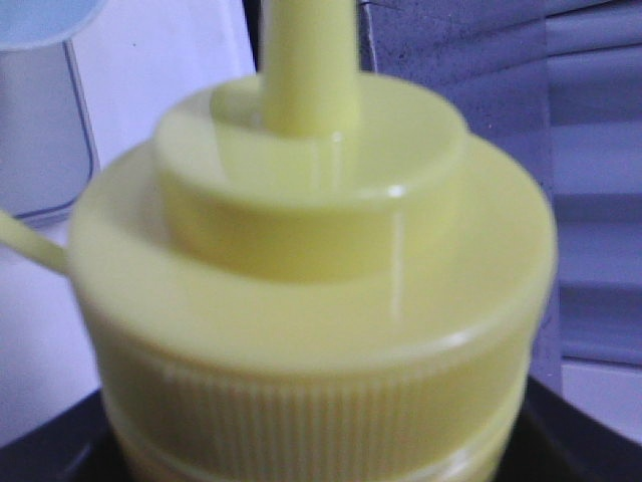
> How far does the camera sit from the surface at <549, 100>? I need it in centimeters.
84.5
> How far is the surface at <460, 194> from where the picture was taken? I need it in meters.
0.069
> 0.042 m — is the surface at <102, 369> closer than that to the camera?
No
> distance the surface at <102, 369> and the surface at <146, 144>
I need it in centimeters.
3.4
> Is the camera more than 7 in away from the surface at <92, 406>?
No
